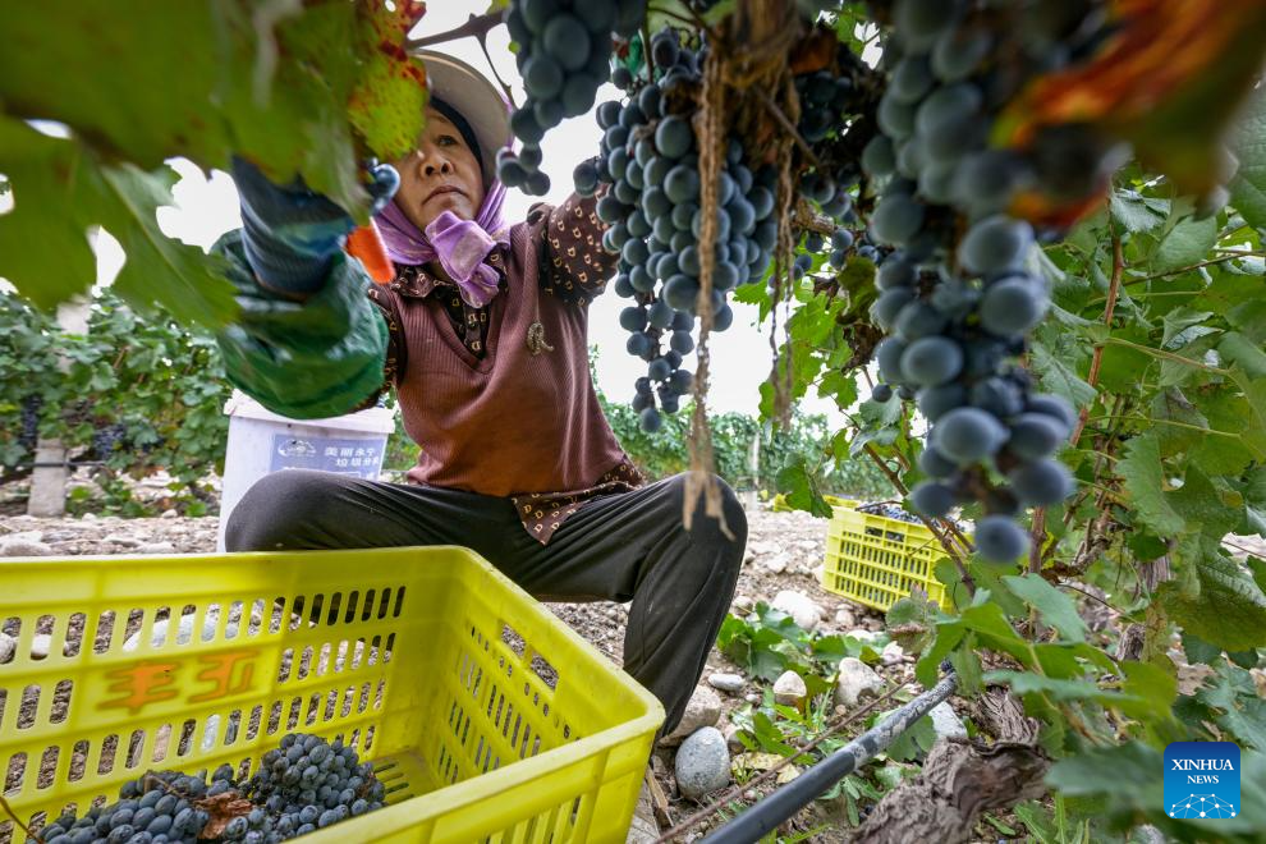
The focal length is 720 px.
What's the z-distance of the bunch of dark grapes @ (673,220) from the camera? Reply in plain English.
Answer: In this image, the depth of the bunch of dark grapes @ (673,220) is roughly 42.1 centimeters.
Can you estimate how far the bunch of dark grapes @ (673,220) is from the white sun hat @ (471,104)? Reply in plain English.
Answer: The Euclidean distance from the white sun hat @ (471,104) to the bunch of dark grapes @ (673,220) measures 84.9 centimeters.
Tell me which of the purple scarf and the white plastic bucket sits nearer to the lens. Reply in plain English.
Answer: Out of the purple scarf and the white plastic bucket, closest to the camera is the purple scarf.
Which of these is closer to the viewer: the dark trousers or the spot at pixel (78,365)? Reply in plain English.
Answer: Comparing the dark trousers with the spot at pixel (78,365), the nearer to the camera is the dark trousers.
